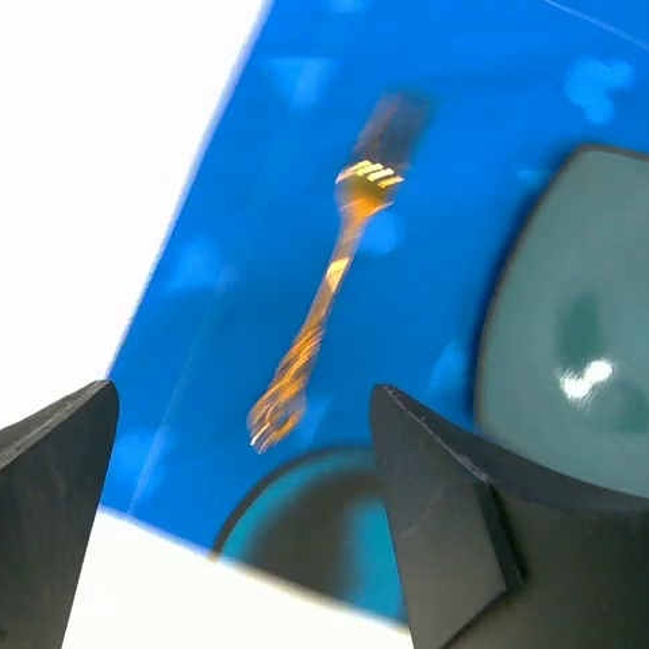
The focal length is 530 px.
Drag the plate seen at (x=599, y=326) horizontally toward the nearest side edge of the frame. Which of its sides is at the back, left or right? Left
If a marble started at the plate seen at (x=599, y=326) and rolled straight toward the left edge of the photo, would it cross the photo's centre line? Yes
